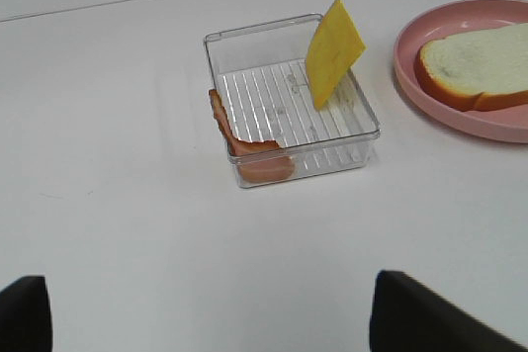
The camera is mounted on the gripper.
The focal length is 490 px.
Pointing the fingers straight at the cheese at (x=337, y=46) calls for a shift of one hundred thirty-two millimetres right and twenty-three millimetres up.
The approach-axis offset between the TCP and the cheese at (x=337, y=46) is three hundred ninety-five millimetres.
